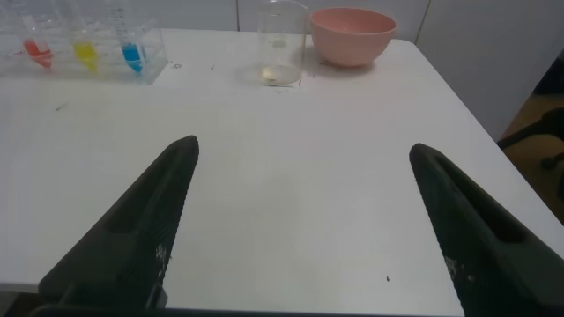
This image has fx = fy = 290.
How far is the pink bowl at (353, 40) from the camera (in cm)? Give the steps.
Physical size: about 12.5 cm
Opposite edges: (313, 37), (391, 37)
Size in the image = 391 - 313 = 78 px
Distance = focal length * physical size / size in the image = 290 * 12.5 / 78 = 46.5 cm
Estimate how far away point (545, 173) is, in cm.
123.5
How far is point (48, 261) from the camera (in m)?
0.23
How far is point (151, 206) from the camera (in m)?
0.08
